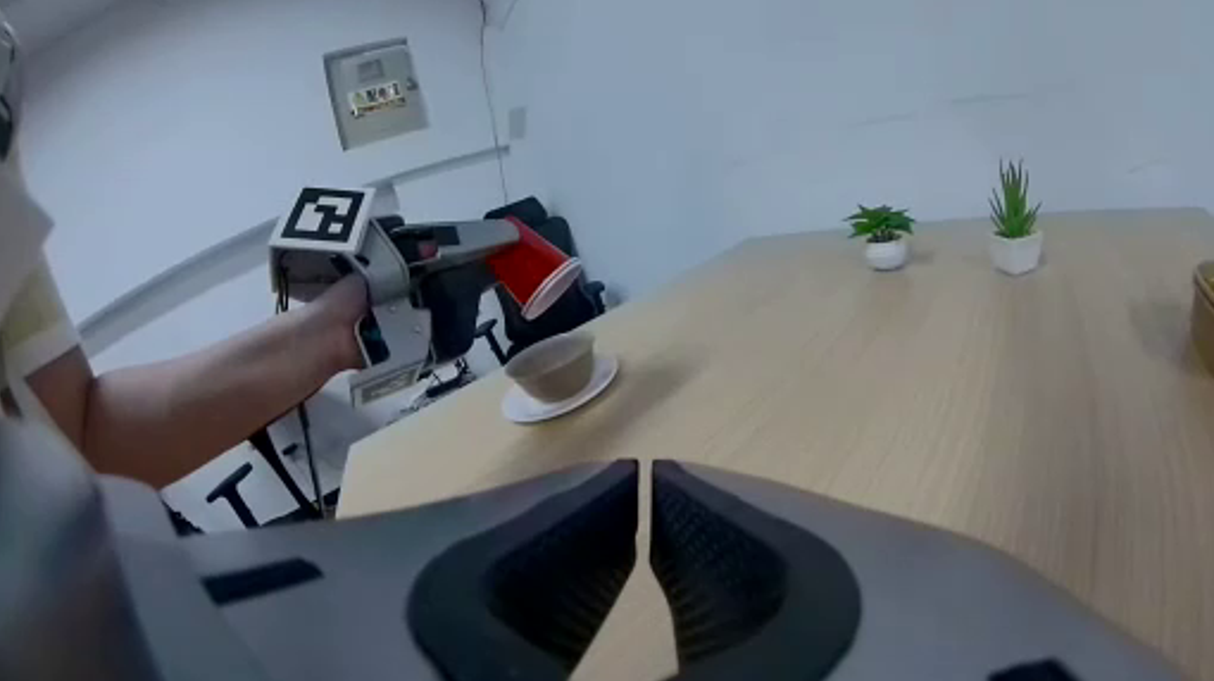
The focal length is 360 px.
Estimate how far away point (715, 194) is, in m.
1.057
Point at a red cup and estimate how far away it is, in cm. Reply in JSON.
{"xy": [534, 270], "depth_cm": 30.1}
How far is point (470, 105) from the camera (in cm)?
172.4
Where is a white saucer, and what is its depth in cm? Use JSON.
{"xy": [522, 410], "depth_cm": 39.8}
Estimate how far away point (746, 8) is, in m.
0.732
